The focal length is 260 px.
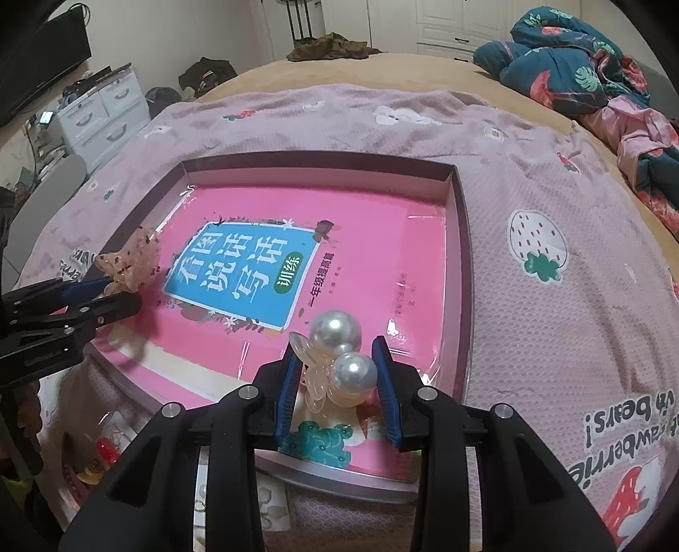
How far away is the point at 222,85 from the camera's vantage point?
77.2 cm

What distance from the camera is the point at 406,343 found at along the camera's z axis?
145 mm

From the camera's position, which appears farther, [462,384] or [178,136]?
[178,136]

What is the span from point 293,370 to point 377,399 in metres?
0.061

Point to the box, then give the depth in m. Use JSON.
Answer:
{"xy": [462, 271], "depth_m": 0.140}

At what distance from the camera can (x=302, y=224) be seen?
0.209 m

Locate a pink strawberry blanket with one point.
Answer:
[551,178]

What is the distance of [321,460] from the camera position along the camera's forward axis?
11.2cm

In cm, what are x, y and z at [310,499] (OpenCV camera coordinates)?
(-1.4, 11.5, 9.9)

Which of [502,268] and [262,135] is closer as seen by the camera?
[502,268]

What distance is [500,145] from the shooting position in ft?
0.866

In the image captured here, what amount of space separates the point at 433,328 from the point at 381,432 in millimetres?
69

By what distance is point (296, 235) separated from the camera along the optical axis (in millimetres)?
202

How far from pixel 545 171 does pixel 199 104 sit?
0.757 meters

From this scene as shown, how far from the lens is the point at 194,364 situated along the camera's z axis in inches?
5.83

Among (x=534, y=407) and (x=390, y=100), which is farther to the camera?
(x=390, y=100)

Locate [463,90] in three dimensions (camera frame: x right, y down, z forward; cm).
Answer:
(32.9, -49.2, 49.0)

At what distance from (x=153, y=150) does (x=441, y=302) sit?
0.554 metres

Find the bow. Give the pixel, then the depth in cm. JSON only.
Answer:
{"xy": [131, 259], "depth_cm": 16.1}

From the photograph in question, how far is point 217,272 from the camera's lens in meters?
0.189
